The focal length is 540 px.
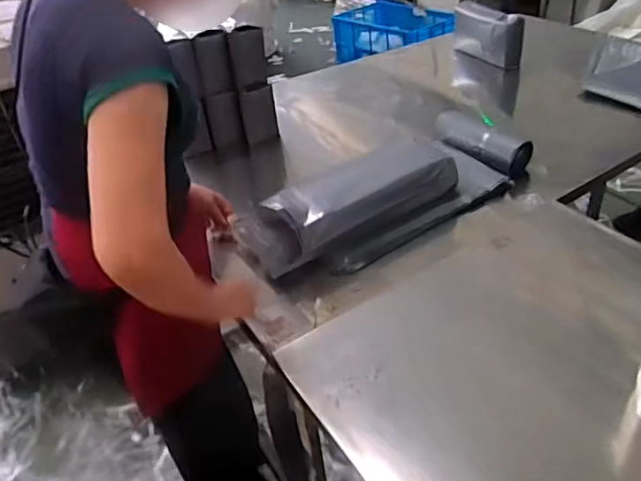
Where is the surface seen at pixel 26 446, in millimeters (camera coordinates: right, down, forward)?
(-887, 620, 1793)

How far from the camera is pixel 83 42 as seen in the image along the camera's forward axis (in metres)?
0.712

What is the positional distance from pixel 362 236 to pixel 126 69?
22.02 inches

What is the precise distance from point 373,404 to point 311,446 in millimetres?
246

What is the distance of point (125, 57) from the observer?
0.711 metres

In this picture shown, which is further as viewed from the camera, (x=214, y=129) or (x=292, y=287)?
(x=214, y=129)

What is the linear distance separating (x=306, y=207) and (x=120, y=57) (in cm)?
48.5

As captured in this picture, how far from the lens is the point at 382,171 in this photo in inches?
45.20

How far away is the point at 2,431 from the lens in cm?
185.8

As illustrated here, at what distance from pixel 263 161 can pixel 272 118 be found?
13.7 cm

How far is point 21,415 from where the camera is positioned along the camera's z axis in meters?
1.904

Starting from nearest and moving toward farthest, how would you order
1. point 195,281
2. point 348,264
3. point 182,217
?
point 195,281, point 182,217, point 348,264

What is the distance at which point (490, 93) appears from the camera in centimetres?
192.4

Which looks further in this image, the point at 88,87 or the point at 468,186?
the point at 468,186

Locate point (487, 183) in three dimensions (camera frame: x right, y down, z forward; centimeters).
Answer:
(38.7, -13.2, 120.3)

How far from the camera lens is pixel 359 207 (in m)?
1.086

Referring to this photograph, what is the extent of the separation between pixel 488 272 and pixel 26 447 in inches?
60.27

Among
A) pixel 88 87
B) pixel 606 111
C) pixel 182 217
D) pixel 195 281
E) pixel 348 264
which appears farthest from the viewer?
pixel 606 111

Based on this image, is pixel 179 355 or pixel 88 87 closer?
pixel 88 87

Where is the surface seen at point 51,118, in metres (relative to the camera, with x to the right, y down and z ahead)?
(-0.365, -0.169, 0.765)

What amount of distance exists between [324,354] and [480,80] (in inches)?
57.40

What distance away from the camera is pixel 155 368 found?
0.969 metres

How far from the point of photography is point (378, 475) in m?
0.728
